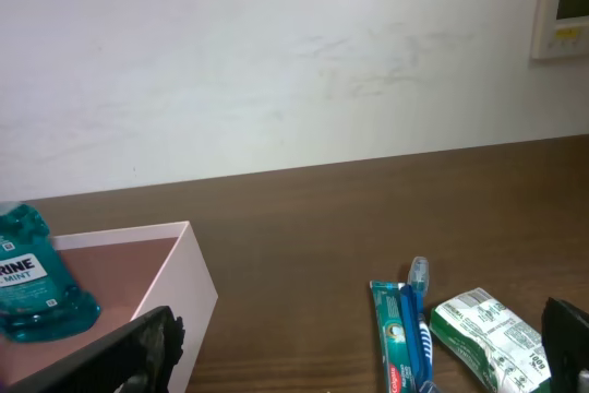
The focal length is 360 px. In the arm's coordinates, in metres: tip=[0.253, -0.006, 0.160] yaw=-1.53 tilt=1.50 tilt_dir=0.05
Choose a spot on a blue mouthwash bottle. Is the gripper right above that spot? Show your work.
Blue mouthwash bottle: at (49, 311)
Going straight down, the gripper lands: below the picture
Error right in the picture: about -0.278 m
Error up in the picture: about 0.154 m
Picture right, in the arm's axes = (cos(yaw), sin(yaw)) = (cos(-1.53), sin(-1.53)) = (0.041, -0.999)
Picture up, in the arm's axes = (-sin(yaw), cos(yaw)) = (0.999, 0.041)
Move = error right * picture right + error up * picture up = -0.278 * (0.041, -0.999) + 0.154 * (0.999, 0.041) = (0.142, 0.284) m
Goal = tip + move = (0.253, -0.006) + (0.142, 0.284) = (0.395, 0.278) m
Length of the move = sqrt(0.142^2 + 0.284^2) = 0.318 m
Lined up (within 0.02 m)? 0.318 >= 0.02, so no
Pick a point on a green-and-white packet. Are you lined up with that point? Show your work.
Green-and-white packet: at (495, 343)
Going straight down, the gripper lands: below the picture
Error right in the picture: about 0.091 m
Error up in the picture: about 0.100 m
Picture right, in the arm's axes = (cos(yaw), sin(yaw)) = (cos(-1.53), sin(-1.53)) = (0.041, -0.999)
Picture up, in the arm's axes = (-sin(yaw), cos(yaw)) = (0.999, 0.041)
Move = error right * picture right + error up * picture up = 0.091 * (0.041, -0.999) + 0.100 * (0.999, 0.041) = (0.104, -0.087) m
Goal = tip + move = (0.253, -0.006) + (0.104, -0.087) = (0.357, -0.093) m
Length of the move = sqrt(0.104^2 + (-0.087)^2) = 0.136 m
Lined up (within 0.02 m)? 0.136 >= 0.02, so no
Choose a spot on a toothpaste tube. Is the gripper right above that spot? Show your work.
Toothpaste tube: at (386, 289)
Going straight down, the gripper lands: below the picture
Error right in the picture: about 0.021 m
Error up in the picture: about 0.182 m
Picture right, in the arm's axes = (cos(yaw), sin(yaw)) = (cos(-1.53), sin(-1.53)) = (0.041, -0.999)
Picture up, in the arm's axes = (-sin(yaw), cos(yaw)) = (0.999, 0.041)
Move = error right * picture right + error up * picture up = 0.021 * (0.041, -0.999) + 0.182 * (0.999, 0.041) = (0.183, -0.014) m
Goal = tip + move = (0.253, -0.006) + (0.183, -0.014) = (0.436, -0.020) m
Length of the move = sqrt(0.183^2 + (-0.014)^2) = 0.184 m
Lined up (within 0.02 m)? 0.184 >= 0.02, so no
